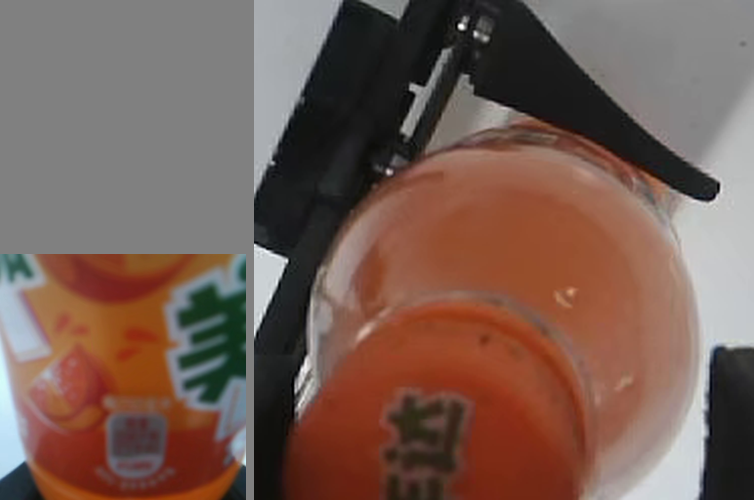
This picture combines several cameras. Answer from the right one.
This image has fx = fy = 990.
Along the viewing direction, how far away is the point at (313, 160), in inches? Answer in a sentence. The point at (313, 160) is at a depth of 8.9 inches.
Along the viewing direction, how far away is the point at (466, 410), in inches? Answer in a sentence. The point at (466, 410) is at a depth of 3.8 inches.
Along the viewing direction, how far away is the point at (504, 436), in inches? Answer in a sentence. The point at (504, 436) is at a depth of 3.8 inches.
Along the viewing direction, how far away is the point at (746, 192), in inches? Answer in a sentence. The point at (746, 192) is at a depth of 12.7 inches.
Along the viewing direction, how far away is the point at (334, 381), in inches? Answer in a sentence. The point at (334, 381) is at a depth of 4.0 inches.
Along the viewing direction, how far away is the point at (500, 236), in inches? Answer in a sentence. The point at (500, 236) is at a depth of 5.3 inches.
